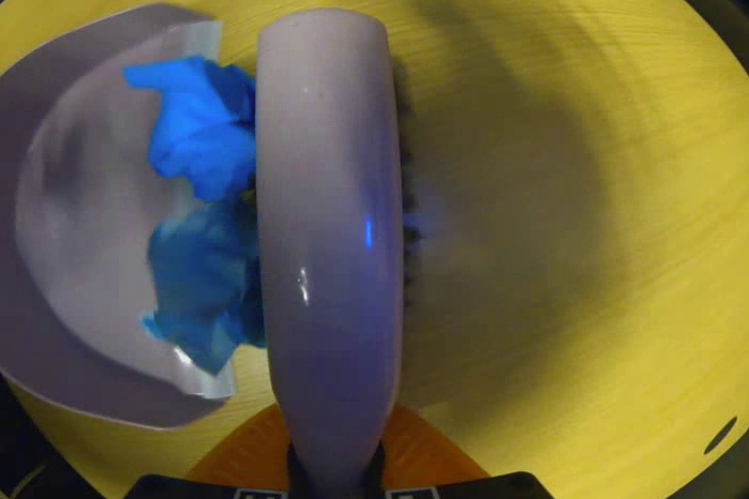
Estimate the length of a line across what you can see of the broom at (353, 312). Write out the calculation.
Real span: about 3.6 cm
Edge pixels: (265, 316), (402, 310)
Span in pixels = sqrt((402 - 265)^2 + (316 - 310)^2) = 137 px
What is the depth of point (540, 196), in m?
0.108
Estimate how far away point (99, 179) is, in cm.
13.8
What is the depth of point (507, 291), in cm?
11.9
